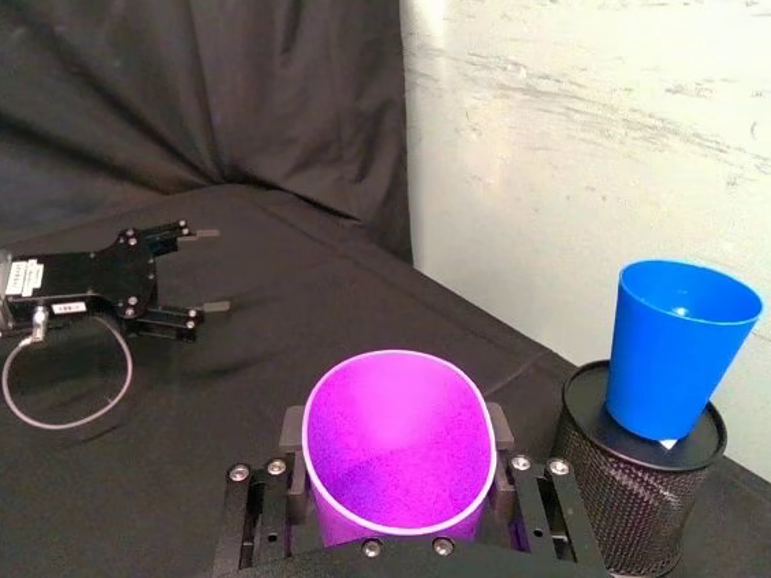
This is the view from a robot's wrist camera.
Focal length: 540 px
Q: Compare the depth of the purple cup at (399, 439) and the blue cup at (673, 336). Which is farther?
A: the blue cup
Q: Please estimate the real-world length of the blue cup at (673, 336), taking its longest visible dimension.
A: 9.3 cm
